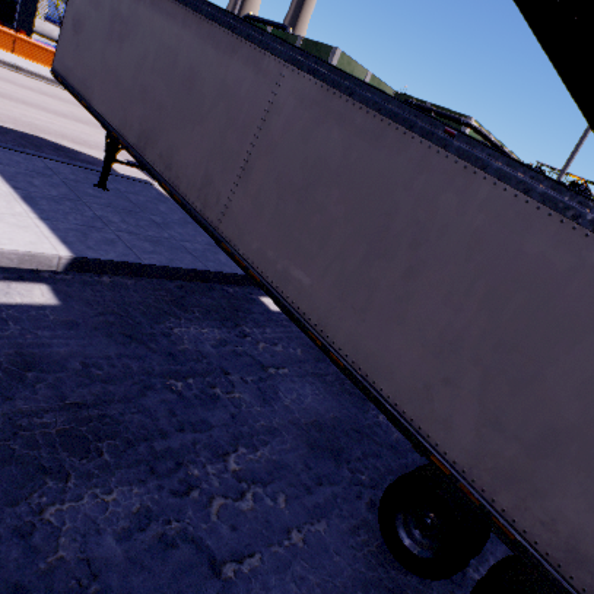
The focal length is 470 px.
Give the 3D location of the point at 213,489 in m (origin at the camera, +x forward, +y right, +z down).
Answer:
(4.76, -0.85, 2.00)

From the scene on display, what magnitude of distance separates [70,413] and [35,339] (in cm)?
128

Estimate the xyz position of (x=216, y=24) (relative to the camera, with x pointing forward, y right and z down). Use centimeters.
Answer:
(740, -117, -407)

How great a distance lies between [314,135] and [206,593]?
5.06 m

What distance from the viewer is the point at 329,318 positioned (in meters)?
5.66

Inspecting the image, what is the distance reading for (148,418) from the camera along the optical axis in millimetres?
5276

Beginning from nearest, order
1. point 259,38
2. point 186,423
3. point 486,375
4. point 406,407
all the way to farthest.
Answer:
point 486,375 → point 406,407 → point 186,423 → point 259,38

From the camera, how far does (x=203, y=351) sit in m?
6.98

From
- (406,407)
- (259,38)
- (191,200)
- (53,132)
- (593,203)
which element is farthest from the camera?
(53,132)

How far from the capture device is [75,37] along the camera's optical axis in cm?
1080

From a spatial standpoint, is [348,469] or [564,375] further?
[348,469]

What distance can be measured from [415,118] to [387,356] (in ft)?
8.40

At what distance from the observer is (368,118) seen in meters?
5.40

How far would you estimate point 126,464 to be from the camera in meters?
4.59

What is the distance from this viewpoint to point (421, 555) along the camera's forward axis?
469 centimetres

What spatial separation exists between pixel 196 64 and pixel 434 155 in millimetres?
4686

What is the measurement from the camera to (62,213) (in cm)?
803

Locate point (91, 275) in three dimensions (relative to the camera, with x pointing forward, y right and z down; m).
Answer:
(7.50, -3.16, -0.32)

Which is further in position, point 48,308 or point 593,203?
point 48,308

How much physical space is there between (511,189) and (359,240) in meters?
1.73

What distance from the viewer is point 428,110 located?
7553 cm

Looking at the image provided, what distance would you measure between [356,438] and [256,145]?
14.5ft

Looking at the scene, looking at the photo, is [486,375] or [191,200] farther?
[191,200]
